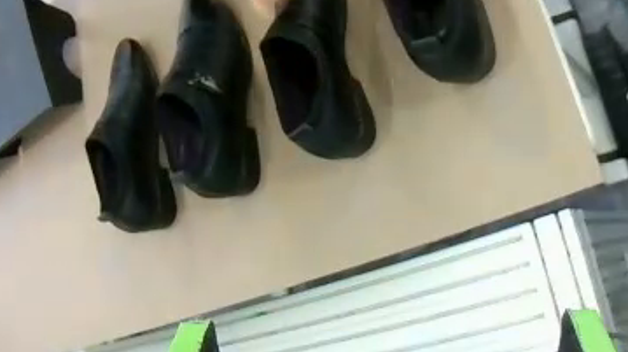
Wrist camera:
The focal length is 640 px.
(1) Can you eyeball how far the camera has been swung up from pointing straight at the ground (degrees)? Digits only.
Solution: 37
